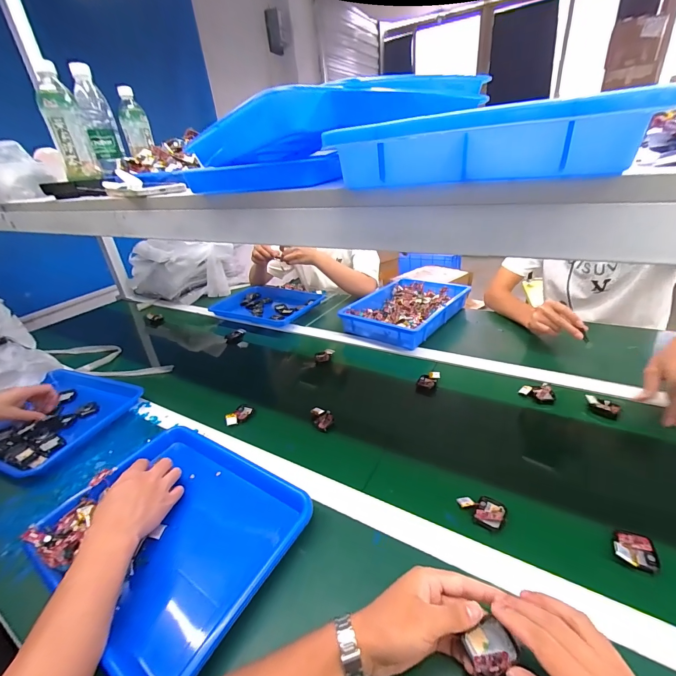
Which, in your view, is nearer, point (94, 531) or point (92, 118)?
point (94, 531)

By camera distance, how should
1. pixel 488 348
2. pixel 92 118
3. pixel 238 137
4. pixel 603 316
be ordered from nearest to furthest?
1. pixel 238 137
2. pixel 92 118
3. pixel 488 348
4. pixel 603 316

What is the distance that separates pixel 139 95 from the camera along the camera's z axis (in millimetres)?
1478

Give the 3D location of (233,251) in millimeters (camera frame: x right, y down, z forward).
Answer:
(-382, -316, 1252)

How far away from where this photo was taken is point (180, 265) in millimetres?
1179

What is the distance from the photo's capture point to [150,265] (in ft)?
4.09

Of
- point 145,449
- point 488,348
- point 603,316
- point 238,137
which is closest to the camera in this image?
point 238,137

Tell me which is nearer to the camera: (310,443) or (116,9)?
(310,443)

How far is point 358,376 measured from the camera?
53.34 inches

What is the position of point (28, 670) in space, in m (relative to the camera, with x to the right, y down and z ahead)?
(-0.271, 0.290, 0.299)

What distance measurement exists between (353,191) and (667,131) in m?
0.23

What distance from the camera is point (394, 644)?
298 millimetres

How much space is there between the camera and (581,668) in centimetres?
24.7

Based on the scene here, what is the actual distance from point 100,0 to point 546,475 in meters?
2.22

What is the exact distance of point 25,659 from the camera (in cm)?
30.4

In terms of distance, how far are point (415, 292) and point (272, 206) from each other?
0.77m

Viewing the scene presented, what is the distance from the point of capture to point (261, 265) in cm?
114.0

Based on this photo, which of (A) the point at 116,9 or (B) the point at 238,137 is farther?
(A) the point at 116,9

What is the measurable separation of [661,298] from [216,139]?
110.6 cm

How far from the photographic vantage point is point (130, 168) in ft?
1.95

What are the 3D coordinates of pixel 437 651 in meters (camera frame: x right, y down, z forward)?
(0.096, 0.302, 0.330)

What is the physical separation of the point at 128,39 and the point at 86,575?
6.200ft

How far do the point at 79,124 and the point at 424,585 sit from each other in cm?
89.4
